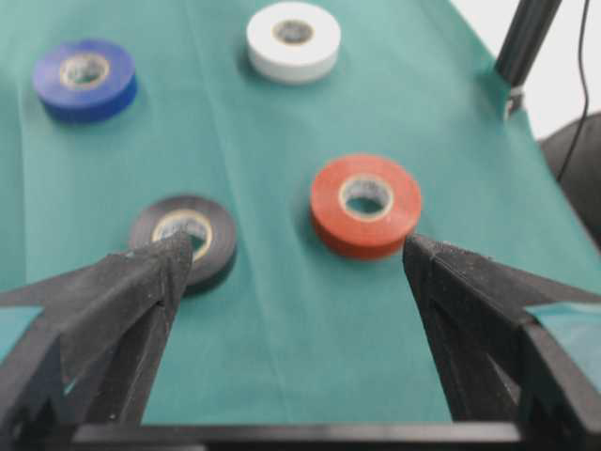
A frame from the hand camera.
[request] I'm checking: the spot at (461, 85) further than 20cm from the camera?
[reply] yes
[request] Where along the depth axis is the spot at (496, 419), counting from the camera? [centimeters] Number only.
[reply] 12.2
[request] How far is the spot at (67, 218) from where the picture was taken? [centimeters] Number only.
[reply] 40.0
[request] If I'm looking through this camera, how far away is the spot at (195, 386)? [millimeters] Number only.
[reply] 339
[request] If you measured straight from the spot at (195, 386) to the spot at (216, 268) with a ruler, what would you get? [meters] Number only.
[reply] 0.070
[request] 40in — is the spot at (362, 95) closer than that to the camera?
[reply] yes
